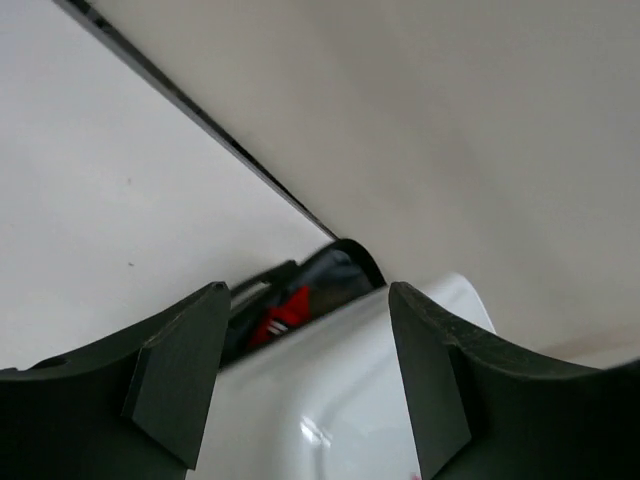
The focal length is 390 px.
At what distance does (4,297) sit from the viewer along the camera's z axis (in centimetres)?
31.5

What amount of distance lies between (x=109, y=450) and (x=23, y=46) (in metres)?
0.496

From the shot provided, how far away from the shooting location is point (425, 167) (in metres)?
0.586

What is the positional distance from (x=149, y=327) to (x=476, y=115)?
0.522 meters

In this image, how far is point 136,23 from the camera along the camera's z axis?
49.4 centimetres

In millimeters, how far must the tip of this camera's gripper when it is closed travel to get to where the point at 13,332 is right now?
297

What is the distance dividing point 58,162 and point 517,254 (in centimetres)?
68.2

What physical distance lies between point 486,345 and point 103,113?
492mm

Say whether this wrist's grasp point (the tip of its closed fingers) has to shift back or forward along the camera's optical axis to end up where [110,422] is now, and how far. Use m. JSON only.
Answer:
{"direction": "back", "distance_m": 0.081}

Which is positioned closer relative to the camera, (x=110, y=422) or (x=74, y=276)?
(x=110, y=422)

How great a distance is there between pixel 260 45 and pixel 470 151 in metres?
0.319

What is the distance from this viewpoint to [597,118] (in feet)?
1.618

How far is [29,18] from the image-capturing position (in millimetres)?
421

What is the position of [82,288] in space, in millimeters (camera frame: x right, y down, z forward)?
(-224, 40, 361)

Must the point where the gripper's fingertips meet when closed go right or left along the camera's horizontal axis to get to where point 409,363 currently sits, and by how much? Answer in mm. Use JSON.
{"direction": "right", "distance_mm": 32}

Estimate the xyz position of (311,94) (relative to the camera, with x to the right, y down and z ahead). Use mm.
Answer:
(-15, -205, 529)

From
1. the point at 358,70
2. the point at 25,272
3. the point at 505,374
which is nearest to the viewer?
the point at 505,374

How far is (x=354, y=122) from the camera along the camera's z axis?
551mm

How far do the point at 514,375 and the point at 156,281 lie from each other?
418mm

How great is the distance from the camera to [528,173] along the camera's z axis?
566mm

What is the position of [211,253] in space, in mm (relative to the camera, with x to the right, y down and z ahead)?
(-138, 10, 486)

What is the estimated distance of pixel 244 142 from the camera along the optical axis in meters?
0.606

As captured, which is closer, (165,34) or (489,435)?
(489,435)

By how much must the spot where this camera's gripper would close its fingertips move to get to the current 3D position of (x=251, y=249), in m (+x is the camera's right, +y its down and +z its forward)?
(-0.092, -0.011, 0.388)

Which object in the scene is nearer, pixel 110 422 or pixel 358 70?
pixel 110 422

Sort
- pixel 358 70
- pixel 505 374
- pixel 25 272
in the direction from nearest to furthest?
pixel 505 374
pixel 25 272
pixel 358 70

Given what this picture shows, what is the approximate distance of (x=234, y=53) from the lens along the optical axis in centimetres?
50.2
